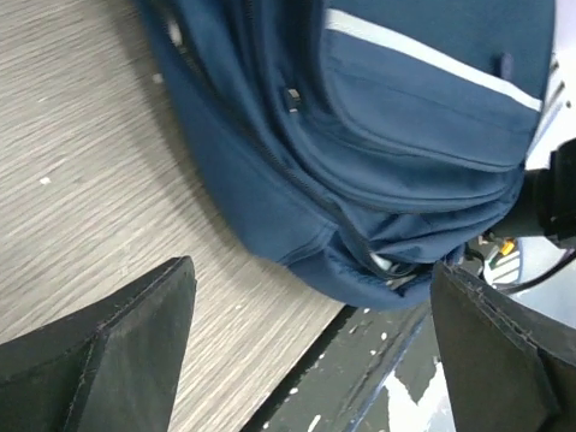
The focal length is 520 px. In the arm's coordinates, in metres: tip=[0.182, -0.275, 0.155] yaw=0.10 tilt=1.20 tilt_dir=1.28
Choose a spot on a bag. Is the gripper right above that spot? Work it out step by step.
Bag: at (356, 65)
Where the gripper would land: (104, 278)
Gap right in the image ≈ 0.081 m
Gap up in the image ≈ 0.105 m
Image right, in the arm's axes = (cos(yaw), sin(yaw)) = (cos(0.10), sin(0.10)) = (0.995, 0.100)
Image up, in the arm's axes = (-sin(yaw), cos(yaw)) = (-0.100, 0.995)
Move = gap right · image right + gap up · image up = 0.081 · (0.995, 0.100) + 0.105 · (-0.100, 0.995) = (0.070, 0.113) m
New position = tip + move = (0.182, -0.275) + (0.070, 0.113) = (0.252, -0.162) m
Length of the move = √(0.070² + 0.113²) = 0.133 m
Lined up (within 0.02 m)? 0.133 ≥ 0.02, so no
